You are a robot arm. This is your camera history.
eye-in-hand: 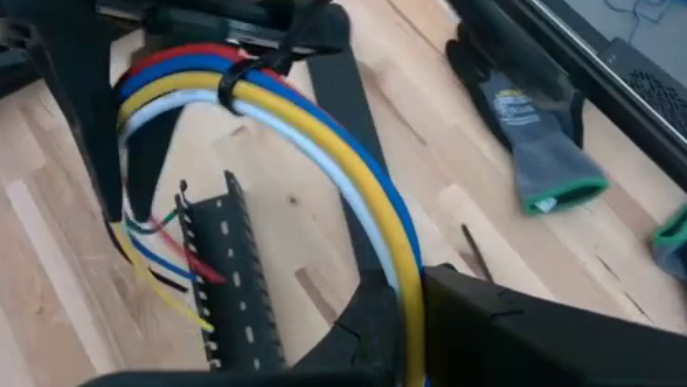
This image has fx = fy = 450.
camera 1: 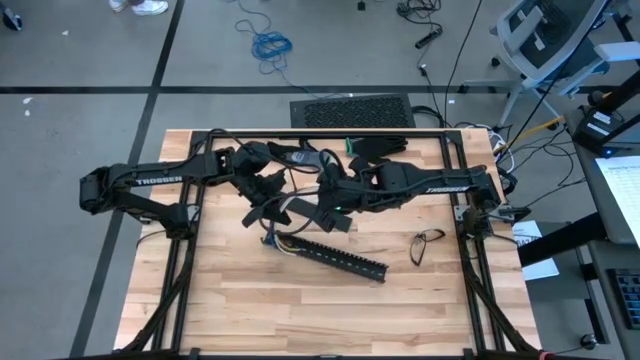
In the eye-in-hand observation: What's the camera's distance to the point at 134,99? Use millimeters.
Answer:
155
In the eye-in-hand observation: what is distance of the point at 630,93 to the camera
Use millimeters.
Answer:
438
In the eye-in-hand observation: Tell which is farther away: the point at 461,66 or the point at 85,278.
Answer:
point at 461,66
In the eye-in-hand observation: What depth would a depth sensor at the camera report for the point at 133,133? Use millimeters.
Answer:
167
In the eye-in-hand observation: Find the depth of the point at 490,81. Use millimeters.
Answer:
456
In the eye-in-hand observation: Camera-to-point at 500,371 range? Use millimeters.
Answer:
60
